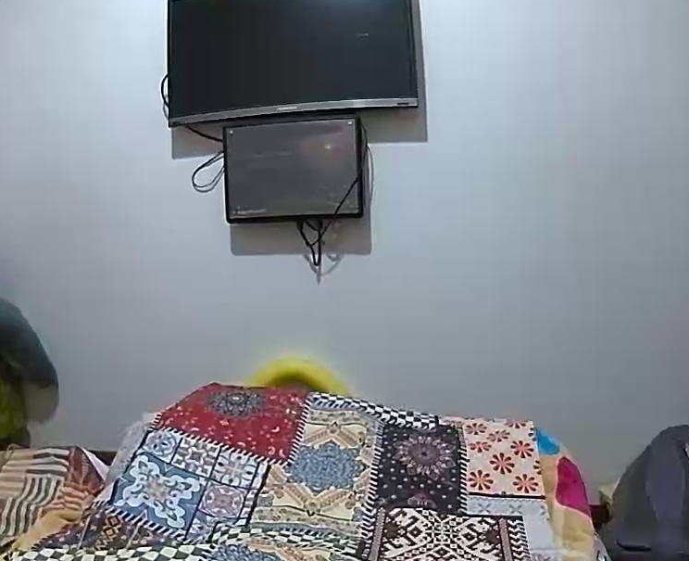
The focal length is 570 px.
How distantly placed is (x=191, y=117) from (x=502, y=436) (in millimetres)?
1250

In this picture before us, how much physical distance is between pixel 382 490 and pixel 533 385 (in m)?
0.968

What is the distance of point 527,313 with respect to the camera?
1625 millimetres

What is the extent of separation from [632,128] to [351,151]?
0.849m

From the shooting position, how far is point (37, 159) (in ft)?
5.804

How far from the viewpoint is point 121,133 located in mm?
1727

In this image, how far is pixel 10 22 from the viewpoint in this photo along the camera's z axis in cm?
175.0

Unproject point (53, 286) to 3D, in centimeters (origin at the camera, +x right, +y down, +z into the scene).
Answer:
(-99.4, -1.9, 179.8)

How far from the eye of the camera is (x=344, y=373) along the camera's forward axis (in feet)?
5.622

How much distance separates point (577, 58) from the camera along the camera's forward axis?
154.3 cm

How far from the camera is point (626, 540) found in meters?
1.343

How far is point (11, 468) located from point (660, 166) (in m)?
1.961

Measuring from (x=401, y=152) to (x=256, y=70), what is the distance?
18.86 inches

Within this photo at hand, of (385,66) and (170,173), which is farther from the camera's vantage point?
(170,173)

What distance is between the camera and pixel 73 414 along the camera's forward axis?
1839 mm

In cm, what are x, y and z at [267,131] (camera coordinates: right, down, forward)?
(-21.3, -43.5, 160.3)

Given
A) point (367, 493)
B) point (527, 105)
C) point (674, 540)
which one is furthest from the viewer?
point (527, 105)

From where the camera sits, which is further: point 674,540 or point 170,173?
point 170,173

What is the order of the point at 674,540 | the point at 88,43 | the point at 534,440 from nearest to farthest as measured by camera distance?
1. the point at 534,440
2. the point at 674,540
3. the point at 88,43

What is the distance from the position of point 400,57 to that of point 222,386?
1043 mm

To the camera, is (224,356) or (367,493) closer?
(367,493)

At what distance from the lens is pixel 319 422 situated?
3.240 ft

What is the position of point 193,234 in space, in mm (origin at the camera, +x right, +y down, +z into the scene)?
(-461, -153, 1728)
